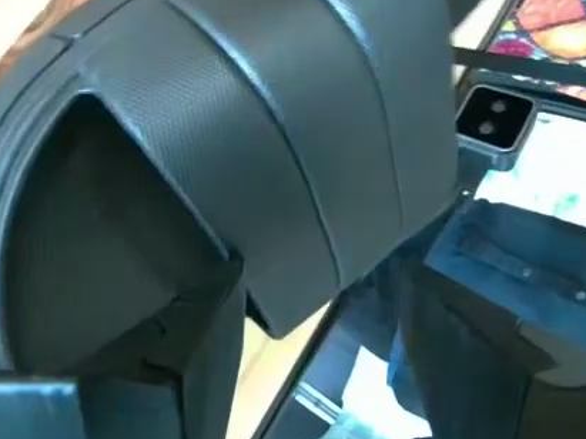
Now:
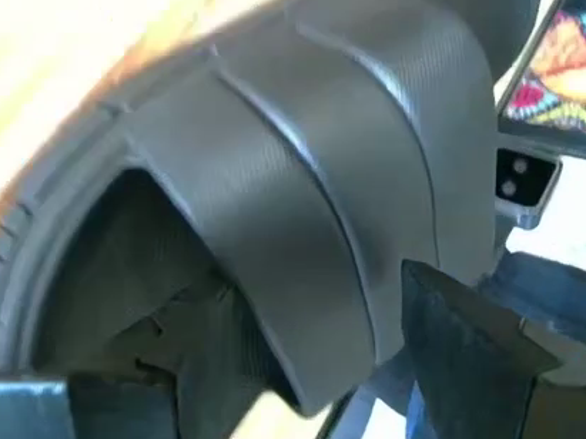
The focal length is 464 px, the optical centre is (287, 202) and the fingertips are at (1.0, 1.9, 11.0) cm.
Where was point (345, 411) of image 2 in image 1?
[321, 348]
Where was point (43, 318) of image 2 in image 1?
[10, 243]
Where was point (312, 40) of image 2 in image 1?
out of view
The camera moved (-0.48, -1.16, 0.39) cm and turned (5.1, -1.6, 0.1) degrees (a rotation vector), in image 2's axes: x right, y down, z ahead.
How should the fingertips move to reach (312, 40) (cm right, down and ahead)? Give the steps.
Same point in image 1: out of view, so can't triangulate
Depth by eye ~ 11.9 cm
Right of the camera = (x - centre x) * depth / focal length = (312 - 287) * 11.9 / 464 = 0.6 cm
Down from the camera = (y - centre y) * depth / focal length = (40 - 202) * 11.9 / 464 = -4.2 cm
From the fingertips = (right, down, depth) - fingertips = (0.6, -4.2, 11.9) - (1.0, 1.9, 11.0) = (-0.4, -6.1, 0.9) cm
Is that point where the fingertips would close? no
